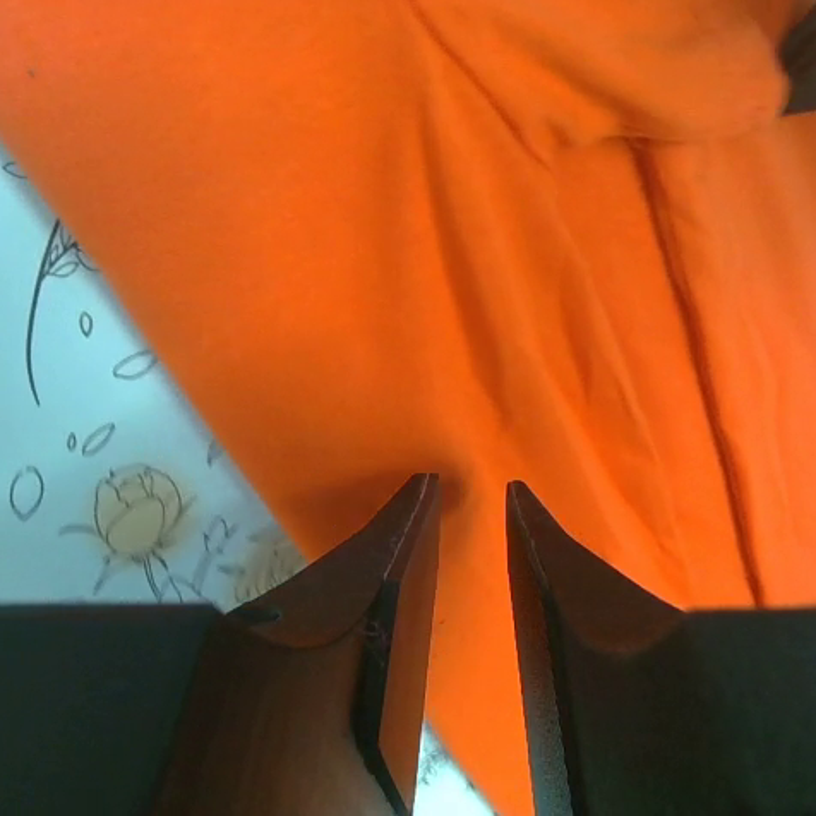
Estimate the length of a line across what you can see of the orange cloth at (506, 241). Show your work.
Physical size ≈ 15.8 cm
Opposite edges: (226, 445), (771, 50)
Size in the image = √((771 - 226)² + (445 - 50)²) = 673 px
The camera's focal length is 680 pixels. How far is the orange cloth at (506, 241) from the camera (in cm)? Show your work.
Distance = focal length · physical size / size in the image = 680 · 15.8 / 673 = 16.0 cm
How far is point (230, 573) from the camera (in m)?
0.148
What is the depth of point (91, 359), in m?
0.123
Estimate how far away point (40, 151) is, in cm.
10.9
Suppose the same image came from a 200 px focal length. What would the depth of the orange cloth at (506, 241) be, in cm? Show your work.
Distance = focal length · physical size / size in the image = 200 · 15.8 / 673 = 4.7 cm
